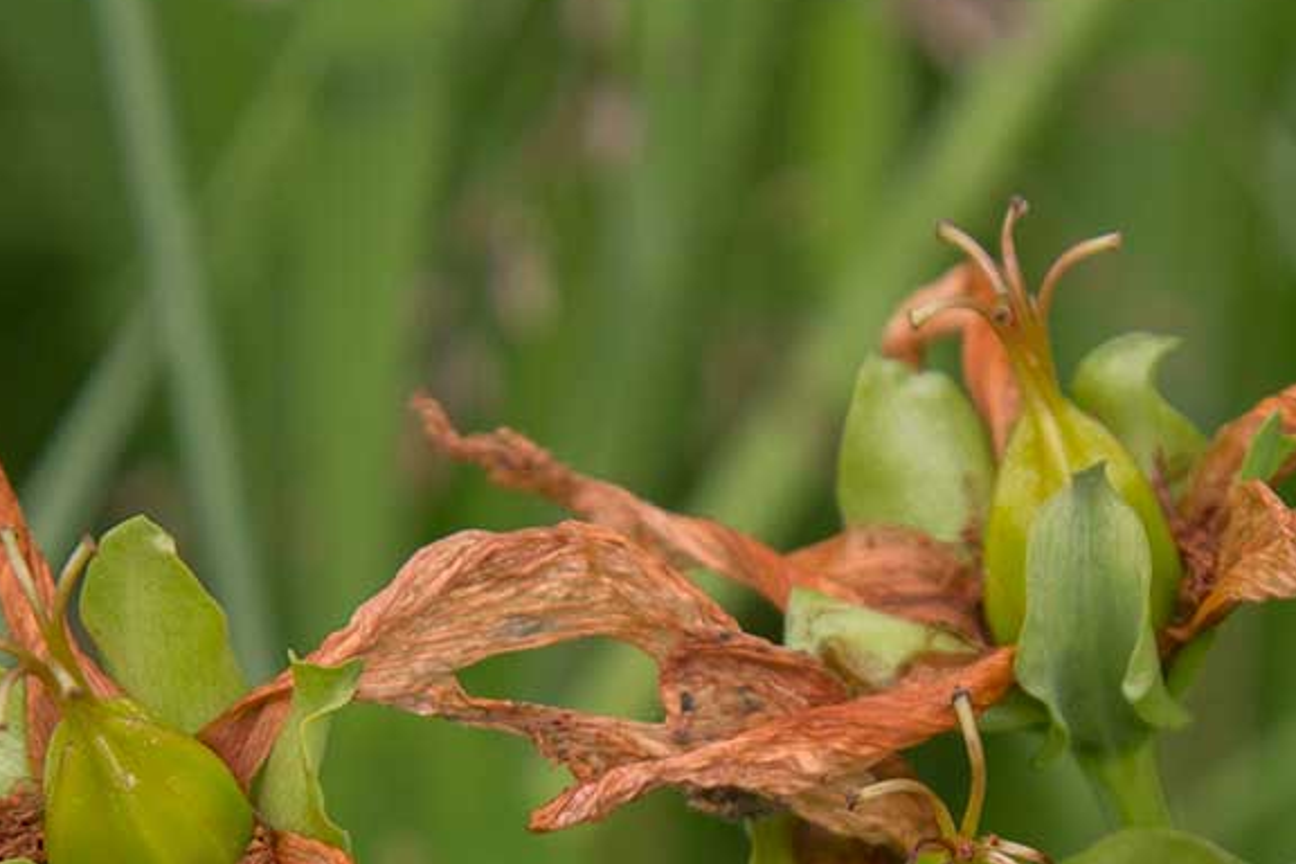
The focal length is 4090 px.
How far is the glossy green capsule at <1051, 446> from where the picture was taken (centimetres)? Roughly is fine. 23 cm
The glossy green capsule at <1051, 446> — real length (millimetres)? 25 mm
